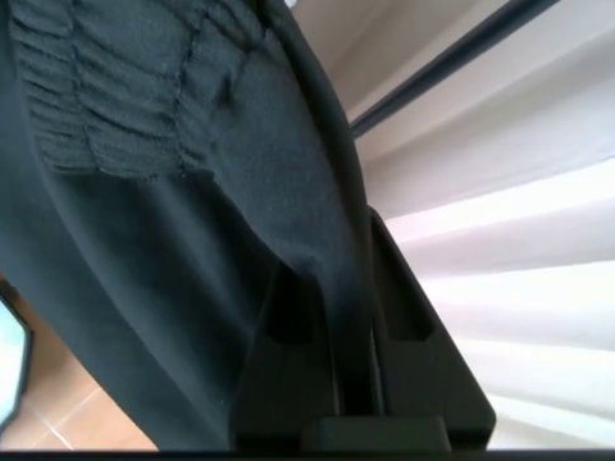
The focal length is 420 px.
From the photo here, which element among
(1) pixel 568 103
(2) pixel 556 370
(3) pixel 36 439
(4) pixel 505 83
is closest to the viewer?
(1) pixel 568 103

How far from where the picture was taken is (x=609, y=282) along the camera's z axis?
1.916ft

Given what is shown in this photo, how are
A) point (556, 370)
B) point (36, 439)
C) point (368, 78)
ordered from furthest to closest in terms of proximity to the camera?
point (36, 439) > point (556, 370) > point (368, 78)

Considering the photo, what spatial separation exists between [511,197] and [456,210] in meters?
0.110

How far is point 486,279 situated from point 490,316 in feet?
0.394

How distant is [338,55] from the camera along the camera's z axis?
0.780 meters

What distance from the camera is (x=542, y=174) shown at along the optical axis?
550mm

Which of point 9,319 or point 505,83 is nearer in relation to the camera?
point 505,83

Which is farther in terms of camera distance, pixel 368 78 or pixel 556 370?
pixel 556 370

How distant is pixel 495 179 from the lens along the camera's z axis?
61.5 centimetres

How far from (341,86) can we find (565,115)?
394mm

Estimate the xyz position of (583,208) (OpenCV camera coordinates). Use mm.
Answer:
(372, -30, 558)

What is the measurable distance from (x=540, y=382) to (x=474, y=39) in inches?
32.29

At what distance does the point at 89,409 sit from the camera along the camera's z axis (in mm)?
1009

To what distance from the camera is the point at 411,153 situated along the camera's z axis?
2.564 ft

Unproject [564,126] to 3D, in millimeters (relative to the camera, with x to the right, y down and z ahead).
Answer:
(318, -129, 512)

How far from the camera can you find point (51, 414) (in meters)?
0.971

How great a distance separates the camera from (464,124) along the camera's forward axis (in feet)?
2.175

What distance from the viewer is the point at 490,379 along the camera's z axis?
101.5 cm

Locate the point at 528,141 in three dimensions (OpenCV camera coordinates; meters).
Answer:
(0.298, -0.120, 0.560)

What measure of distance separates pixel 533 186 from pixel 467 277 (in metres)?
0.279

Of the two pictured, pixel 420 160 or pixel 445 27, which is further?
pixel 420 160
